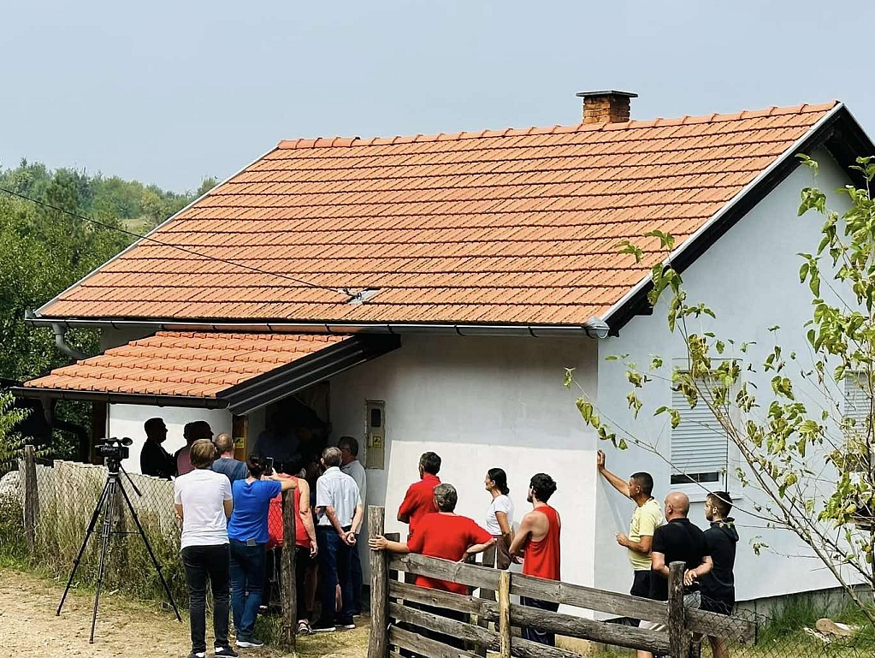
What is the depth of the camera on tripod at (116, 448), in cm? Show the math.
Edges: (95, 445), (131, 445)
True span ~ 33.5 cm
Span in pixels = 131 - 95 = 36 px
Focal length ~ 1340 px
Distance = focal length * true span / span in pixels = 1340 * 33.5 / 36 = 1246.9 cm
